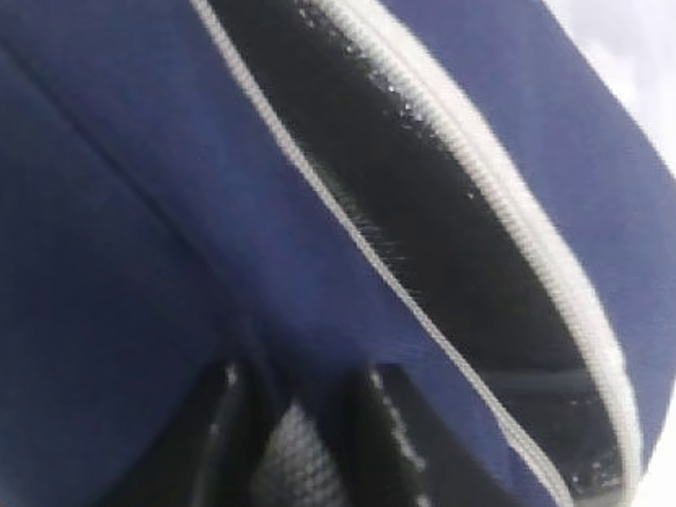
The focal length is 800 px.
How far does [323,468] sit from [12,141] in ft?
0.224

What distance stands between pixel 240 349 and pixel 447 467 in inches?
1.57

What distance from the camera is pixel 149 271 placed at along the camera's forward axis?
126mm

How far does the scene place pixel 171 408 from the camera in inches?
5.13

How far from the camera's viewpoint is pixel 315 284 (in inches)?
4.77

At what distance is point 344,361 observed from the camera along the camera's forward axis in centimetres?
11.9

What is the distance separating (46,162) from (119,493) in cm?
5.7

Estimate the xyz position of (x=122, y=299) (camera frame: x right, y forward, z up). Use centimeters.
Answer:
(-3.5, 12.7, -0.7)

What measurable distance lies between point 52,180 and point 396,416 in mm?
65

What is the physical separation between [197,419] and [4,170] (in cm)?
5.1

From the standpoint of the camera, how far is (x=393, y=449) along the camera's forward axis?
0.335 feet

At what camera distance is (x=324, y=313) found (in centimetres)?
12.0

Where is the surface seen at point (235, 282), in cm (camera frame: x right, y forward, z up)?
(-1.6, 12.1, -0.4)

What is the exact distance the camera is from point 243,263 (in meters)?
0.120

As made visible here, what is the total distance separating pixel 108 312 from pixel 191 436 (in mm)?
34

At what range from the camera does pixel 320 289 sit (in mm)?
121

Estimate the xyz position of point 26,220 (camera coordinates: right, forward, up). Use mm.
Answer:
(-50, 125, 5)

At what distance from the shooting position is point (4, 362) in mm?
132
